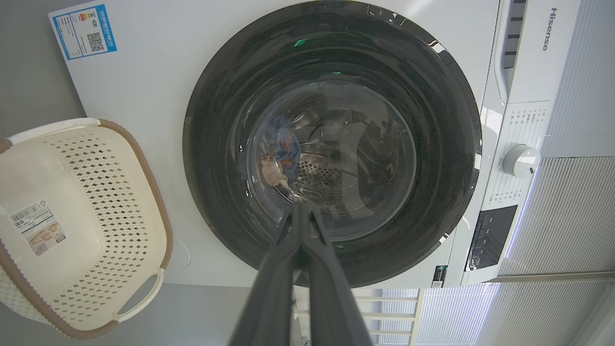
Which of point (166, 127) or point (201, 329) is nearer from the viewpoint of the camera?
point (166, 127)

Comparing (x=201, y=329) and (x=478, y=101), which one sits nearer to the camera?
(x=478, y=101)

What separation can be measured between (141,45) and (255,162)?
0.257 meters

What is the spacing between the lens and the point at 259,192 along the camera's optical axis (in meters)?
0.441

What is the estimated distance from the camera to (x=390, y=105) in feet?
1.131

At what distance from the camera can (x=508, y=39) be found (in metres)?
0.280

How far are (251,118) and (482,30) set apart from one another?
1.077ft

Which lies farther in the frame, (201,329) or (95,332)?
(201,329)

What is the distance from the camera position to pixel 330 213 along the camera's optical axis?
18.40 inches

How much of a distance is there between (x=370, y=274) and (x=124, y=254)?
1.491 ft

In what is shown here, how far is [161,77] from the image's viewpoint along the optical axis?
359mm

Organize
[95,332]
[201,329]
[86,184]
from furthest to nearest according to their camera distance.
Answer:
1. [201,329]
2. [86,184]
3. [95,332]

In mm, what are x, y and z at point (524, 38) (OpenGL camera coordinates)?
(281, 166, -283)

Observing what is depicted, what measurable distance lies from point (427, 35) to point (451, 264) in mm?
397

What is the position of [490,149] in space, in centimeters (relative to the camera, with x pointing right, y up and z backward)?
(27.7, 2.6, -34.3)

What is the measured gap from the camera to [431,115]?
1.039ft

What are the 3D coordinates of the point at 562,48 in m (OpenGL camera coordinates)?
(0.342, 0.159, -0.288)

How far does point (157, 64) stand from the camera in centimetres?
35.3

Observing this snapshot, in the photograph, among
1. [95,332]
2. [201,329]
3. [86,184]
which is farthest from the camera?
[201,329]

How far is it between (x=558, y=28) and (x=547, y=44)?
0.078ft

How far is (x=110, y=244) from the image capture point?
432mm

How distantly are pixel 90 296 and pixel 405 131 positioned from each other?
0.564 metres

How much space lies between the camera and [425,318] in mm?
1350
